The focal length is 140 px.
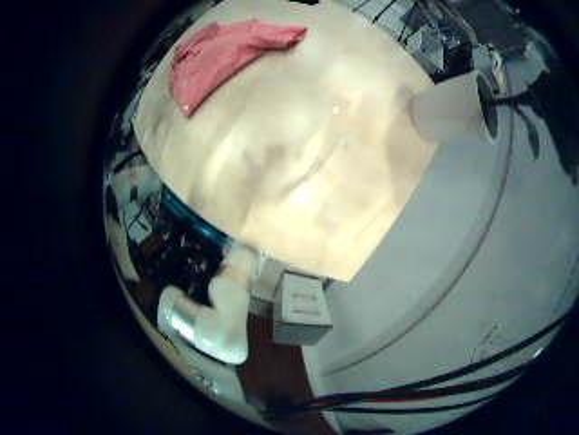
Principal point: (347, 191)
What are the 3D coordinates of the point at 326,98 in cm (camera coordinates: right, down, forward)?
(-4.9, -21.6, 27.7)

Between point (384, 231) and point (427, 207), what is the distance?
550 mm

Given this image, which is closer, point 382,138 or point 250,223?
point 250,223

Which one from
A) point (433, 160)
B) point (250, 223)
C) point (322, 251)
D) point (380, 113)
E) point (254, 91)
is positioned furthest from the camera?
point (433, 160)

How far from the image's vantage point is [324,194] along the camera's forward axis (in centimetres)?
33.0

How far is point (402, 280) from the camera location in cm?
68.6

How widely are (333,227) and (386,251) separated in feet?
2.305

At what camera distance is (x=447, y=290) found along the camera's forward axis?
1.515 ft

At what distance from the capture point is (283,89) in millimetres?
242

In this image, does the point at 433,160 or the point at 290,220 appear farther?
the point at 433,160

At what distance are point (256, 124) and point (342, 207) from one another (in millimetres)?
289

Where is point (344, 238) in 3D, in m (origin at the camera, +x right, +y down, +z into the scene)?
(-0.008, 0.134, 0.376)

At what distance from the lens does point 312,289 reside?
1050 millimetres

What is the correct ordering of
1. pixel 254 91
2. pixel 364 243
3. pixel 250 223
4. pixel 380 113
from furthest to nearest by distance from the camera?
pixel 364 243, pixel 380 113, pixel 250 223, pixel 254 91

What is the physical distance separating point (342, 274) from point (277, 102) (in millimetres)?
520

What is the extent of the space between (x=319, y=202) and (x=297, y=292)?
1083mm

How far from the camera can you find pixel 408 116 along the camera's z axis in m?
0.350

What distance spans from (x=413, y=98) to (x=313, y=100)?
295 millimetres

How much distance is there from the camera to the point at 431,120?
0.296 m

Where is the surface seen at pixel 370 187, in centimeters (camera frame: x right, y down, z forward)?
(6.1, -1.1, 36.4)

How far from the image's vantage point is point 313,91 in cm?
26.3

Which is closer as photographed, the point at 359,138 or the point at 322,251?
the point at 359,138

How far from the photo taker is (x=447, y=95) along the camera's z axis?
0.734 feet
